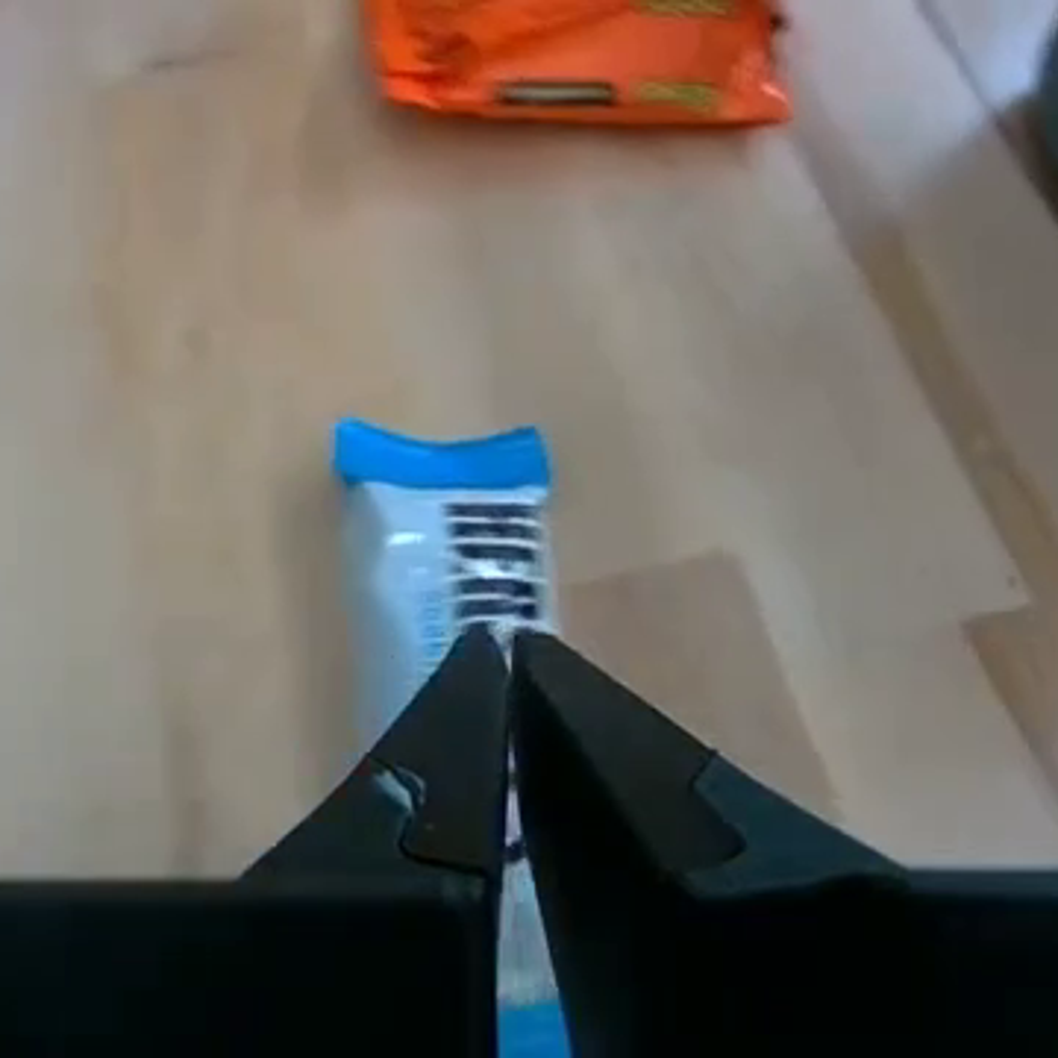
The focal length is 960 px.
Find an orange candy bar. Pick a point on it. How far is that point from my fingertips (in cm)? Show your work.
Where the fingertips would meet: at (529, 687), depth ≈ 10.9 cm
Orange candy bar: at (548, 60), depth ≈ 17.2 cm
Ahead = object depth − fingertip depth = 17.2 − 10.9 = 6.3 cm
Right of the fingertips ≈ 1.0 cm
Down from the fingertips ≈ -10.2 cm
Total distance = √(ahead² + right² + down²) = √(6.3² + 1.0² + (-10.2)²) = 12.0 cm
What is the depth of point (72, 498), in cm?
14.9
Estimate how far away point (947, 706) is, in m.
0.141
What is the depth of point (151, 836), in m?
0.129
